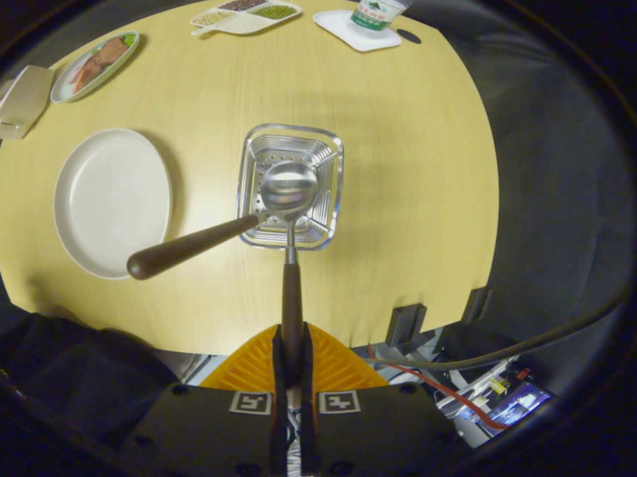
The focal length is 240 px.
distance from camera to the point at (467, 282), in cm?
around 35.7 cm
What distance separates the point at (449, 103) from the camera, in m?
around 0.294 m
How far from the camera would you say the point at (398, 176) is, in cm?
around 29.1 cm
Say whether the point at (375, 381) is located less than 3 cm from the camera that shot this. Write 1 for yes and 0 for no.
0
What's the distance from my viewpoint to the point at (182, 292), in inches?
around 10.0 in
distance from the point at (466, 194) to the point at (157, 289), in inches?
around 19.0 in
